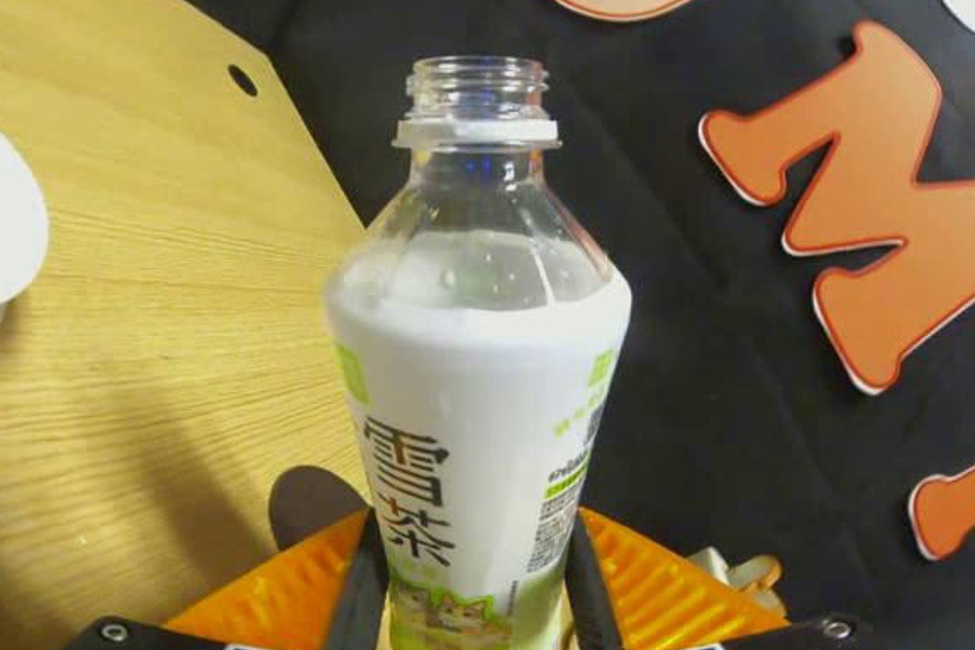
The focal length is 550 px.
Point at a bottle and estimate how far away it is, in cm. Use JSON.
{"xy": [477, 296], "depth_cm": 8.2}
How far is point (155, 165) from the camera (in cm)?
33.8
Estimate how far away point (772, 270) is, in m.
0.484
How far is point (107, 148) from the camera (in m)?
0.298
